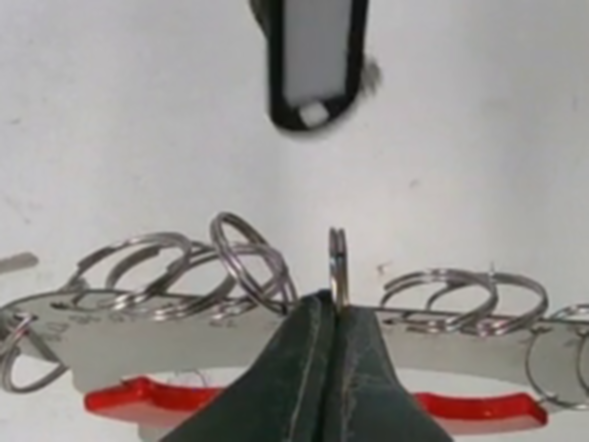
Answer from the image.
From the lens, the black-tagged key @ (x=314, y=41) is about 0.181 metres away.
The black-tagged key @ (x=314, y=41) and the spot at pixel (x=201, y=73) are 0.307 metres apart.
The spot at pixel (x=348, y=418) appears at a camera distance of 0.094 metres.
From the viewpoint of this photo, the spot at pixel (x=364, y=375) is 0.108 metres away.
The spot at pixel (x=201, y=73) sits 0.480 metres from the camera.
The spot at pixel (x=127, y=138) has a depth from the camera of 0.470 metres.
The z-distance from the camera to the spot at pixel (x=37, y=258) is 0.448 metres.
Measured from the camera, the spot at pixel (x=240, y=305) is 0.153 metres away.
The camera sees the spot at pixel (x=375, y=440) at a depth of 0.088 metres.
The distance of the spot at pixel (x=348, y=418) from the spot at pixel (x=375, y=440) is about 0.007 metres.
